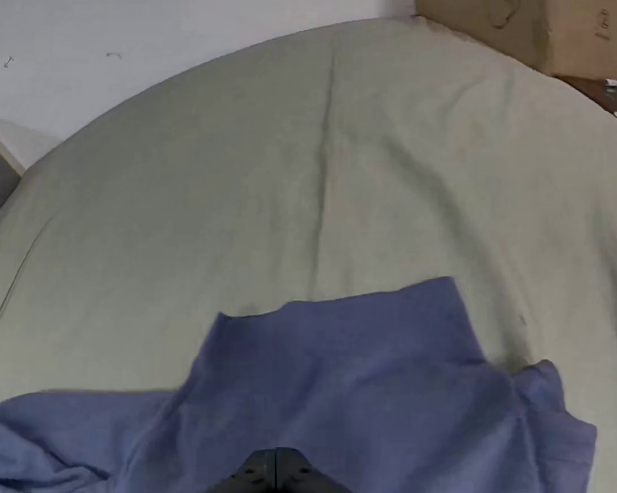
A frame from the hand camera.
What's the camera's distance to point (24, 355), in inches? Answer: 10.1 inches
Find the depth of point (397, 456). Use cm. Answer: 13.3 centimetres
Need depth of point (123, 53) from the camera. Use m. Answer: 0.811 metres
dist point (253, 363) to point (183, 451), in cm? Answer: 7.2 centimetres
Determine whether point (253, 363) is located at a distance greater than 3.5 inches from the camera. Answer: yes
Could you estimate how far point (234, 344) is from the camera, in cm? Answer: 20.1 centimetres
